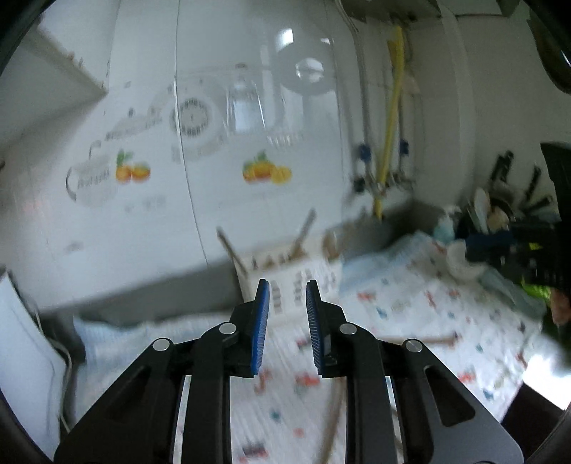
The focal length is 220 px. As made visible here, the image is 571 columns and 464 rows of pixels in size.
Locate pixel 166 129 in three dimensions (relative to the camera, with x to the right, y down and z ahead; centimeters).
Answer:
(-19.6, -16.4, 29.2)

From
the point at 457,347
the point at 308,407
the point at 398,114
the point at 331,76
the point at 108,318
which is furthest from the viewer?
the point at 398,114

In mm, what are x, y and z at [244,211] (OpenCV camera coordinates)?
(-81, -36, 408)

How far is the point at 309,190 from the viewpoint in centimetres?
45.9

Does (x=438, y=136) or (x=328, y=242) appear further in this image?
(x=438, y=136)

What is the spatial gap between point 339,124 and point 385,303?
1.310 ft

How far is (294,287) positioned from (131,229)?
0.997 ft

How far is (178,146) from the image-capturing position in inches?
12.27

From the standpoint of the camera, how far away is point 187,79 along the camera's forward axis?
274mm

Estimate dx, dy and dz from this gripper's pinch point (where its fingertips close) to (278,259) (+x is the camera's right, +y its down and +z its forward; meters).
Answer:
(-0.015, 0.017, 0.270)

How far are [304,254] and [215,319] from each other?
219mm

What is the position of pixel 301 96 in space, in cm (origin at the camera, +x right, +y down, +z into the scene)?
(2.7, -26.6, 37.7)

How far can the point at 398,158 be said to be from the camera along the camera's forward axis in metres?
0.521

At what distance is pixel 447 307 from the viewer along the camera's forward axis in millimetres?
361

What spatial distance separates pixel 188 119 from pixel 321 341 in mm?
366

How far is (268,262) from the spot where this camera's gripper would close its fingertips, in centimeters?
26.3

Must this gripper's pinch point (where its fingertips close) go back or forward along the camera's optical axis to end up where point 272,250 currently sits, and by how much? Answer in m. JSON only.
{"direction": "forward", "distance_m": 0.264}

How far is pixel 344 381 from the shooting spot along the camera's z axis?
0.269 m

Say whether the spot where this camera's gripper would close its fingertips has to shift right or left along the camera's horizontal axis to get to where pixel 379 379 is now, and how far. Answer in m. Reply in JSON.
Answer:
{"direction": "right", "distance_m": 0.028}

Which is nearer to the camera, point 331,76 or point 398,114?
point 331,76

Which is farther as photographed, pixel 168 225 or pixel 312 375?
pixel 168 225

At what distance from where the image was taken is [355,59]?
39.6cm

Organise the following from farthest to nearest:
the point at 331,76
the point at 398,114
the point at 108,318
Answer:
the point at 398,114
the point at 331,76
the point at 108,318

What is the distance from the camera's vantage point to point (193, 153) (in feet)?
1.076

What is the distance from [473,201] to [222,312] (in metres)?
0.733

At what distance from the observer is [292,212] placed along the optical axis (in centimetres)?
45.7

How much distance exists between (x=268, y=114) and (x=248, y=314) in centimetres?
37.3
